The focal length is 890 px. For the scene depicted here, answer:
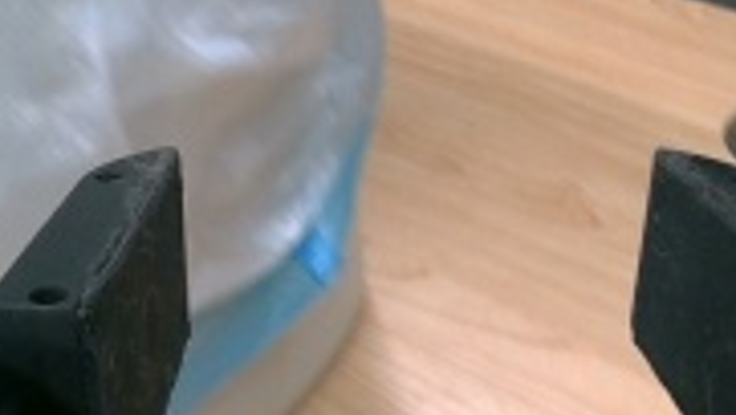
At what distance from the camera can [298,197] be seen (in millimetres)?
253

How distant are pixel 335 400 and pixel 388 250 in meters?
0.076

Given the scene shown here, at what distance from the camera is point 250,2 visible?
0.603ft

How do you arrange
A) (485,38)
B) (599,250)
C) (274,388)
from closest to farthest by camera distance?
1. (274,388)
2. (599,250)
3. (485,38)

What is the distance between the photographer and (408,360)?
346 millimetres

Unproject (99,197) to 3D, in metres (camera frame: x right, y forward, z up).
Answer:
(-0.028, 0.090, 0.001)

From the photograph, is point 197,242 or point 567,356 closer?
point 197,242

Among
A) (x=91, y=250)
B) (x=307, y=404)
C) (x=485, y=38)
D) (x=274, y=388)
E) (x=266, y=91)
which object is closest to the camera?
(x=91, y=250)

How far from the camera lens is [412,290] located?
37.0cm

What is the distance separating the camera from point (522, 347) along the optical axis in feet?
1.133

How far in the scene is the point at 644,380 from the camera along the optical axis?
1.086 feet

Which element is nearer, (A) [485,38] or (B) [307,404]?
(B) [307,404]

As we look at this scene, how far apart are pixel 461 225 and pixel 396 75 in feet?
0.367

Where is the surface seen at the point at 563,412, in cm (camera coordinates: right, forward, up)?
(7.0, 32.5, -7.4)

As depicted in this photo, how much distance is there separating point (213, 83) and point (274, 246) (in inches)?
2.97

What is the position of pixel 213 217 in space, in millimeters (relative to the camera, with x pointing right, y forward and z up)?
(-40, 225, -2)

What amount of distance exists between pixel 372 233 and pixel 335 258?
126mm

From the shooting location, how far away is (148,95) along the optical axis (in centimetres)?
17.4

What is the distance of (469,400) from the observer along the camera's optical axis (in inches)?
13.06

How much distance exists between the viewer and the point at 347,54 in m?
0.243

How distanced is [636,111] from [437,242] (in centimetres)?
12.6

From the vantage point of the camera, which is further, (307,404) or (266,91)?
(307,404)

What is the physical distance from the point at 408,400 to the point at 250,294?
0.344 feet
